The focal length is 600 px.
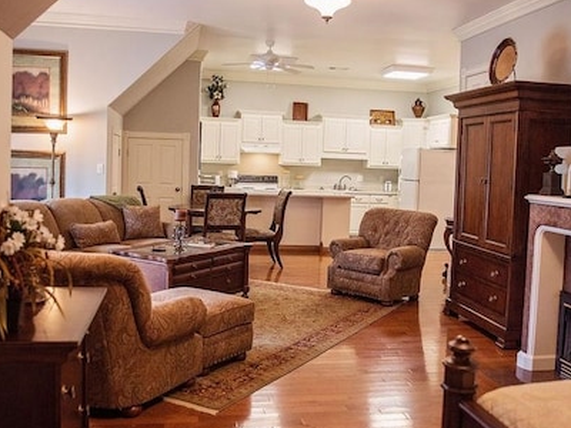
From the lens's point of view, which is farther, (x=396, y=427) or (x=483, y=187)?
(x=483, y=187)

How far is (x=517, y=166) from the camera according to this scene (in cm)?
458

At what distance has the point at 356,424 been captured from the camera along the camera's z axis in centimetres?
325

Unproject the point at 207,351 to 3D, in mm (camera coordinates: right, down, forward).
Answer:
(-488, 862, 3805)

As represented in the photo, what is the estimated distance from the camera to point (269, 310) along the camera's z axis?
5.63m

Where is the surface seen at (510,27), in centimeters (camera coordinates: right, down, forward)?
(213, -177, 564)

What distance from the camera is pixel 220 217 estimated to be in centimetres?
674

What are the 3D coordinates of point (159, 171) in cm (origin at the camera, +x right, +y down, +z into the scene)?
(-171, -57, 815)

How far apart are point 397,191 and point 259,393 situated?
7716mm

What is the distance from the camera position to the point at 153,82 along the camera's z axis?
7.65 m

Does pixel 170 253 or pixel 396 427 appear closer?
pixel 396 427

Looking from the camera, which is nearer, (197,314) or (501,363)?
(197,314)

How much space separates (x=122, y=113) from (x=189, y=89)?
98 cm

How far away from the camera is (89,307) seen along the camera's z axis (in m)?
2.38

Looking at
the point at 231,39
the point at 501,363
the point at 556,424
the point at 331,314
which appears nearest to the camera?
the point at 556,424

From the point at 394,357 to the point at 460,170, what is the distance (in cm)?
195

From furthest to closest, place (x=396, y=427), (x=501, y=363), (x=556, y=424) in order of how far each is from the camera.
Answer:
(x=501, y=363) → (x=396, y=427) → (x=556, y=424)

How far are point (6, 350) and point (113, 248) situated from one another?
3666mm

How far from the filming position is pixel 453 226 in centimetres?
604

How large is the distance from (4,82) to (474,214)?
3.91 meters

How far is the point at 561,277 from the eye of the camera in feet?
13.6

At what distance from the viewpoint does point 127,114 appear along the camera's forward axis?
316 inches

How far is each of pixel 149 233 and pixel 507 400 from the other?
207 inches
